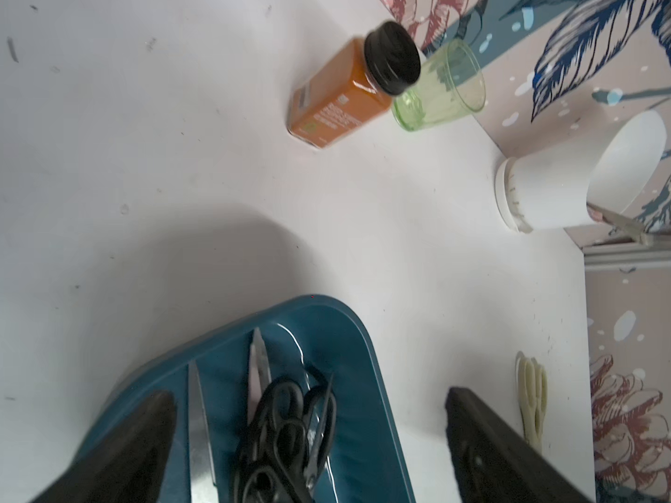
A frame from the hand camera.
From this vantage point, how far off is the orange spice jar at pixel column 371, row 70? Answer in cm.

about 20.5 cm

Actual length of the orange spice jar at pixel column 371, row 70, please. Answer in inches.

about 4.3 in

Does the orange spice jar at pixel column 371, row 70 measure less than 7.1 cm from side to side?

yep

